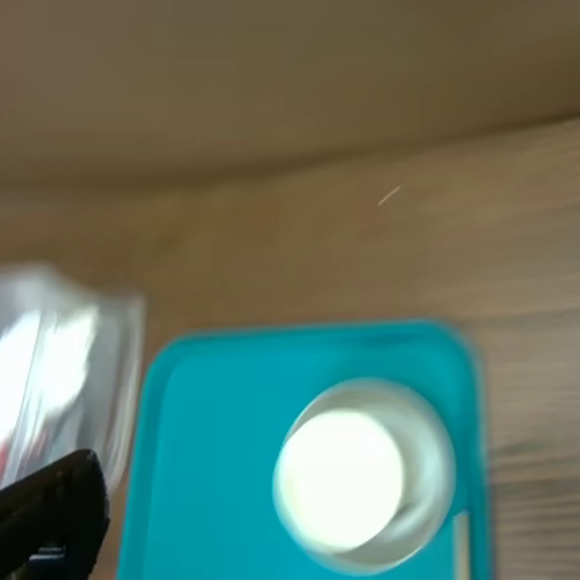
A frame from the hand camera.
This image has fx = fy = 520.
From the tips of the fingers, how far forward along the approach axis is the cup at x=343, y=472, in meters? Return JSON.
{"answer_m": 0.168}
